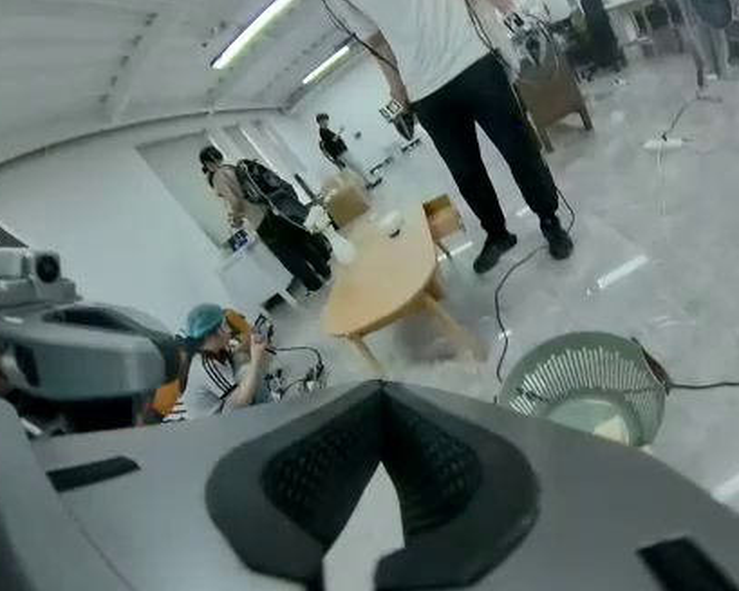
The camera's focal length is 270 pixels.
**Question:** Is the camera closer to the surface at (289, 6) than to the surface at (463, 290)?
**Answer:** no

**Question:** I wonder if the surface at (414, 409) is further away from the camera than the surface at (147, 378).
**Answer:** no

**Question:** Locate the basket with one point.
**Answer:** (582, 384)

